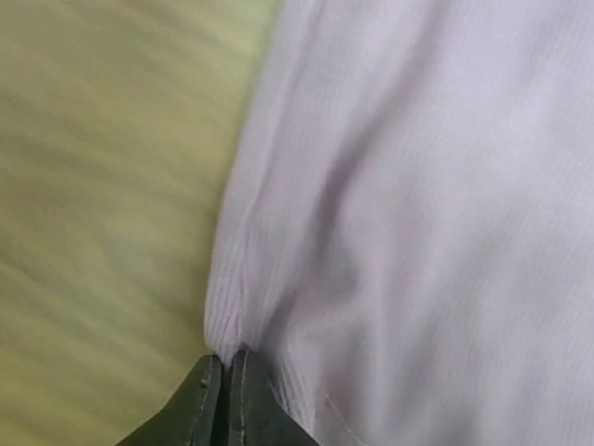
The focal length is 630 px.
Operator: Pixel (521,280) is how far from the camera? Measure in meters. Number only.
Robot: 0.150
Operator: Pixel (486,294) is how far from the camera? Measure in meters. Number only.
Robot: 0.150
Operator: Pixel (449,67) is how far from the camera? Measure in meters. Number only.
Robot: 0.144
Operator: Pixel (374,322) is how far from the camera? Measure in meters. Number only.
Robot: 0.151
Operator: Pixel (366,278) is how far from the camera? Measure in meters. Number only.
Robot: 0.150
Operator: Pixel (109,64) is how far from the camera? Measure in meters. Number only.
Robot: 0.145
